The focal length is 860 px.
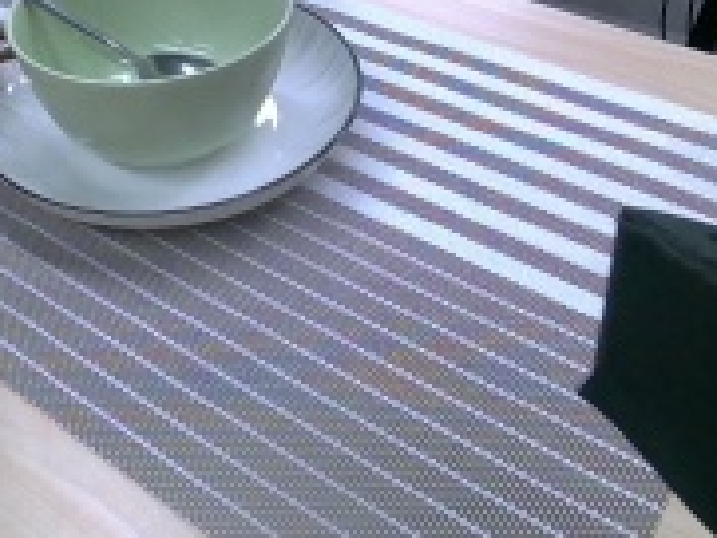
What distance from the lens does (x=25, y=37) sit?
1.133 ft

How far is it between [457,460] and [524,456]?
0.022 m

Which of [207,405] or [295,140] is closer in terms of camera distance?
[207,405]

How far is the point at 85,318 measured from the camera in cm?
32.4

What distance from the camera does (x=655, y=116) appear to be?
0.430 m

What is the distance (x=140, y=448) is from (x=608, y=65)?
1.013ft

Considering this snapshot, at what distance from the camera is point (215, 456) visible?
0.288 metres

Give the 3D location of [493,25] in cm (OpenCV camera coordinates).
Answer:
(7.2, -13.3, 48.0)

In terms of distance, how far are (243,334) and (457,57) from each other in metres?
0.211

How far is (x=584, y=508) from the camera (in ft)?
0.949

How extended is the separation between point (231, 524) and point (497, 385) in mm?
105

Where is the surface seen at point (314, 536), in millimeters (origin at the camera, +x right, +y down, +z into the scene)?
(-15, 82, 274)

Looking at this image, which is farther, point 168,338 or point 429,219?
point 429,219

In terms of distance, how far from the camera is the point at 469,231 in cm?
36.8

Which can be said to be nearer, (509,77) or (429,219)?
(429,219)

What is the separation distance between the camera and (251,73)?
0.336 m

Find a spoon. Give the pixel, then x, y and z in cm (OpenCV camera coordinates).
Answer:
(33, 5), at (-14.4, -11.7, 35.7)

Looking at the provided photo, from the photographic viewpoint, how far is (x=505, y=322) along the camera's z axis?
1.106 feet
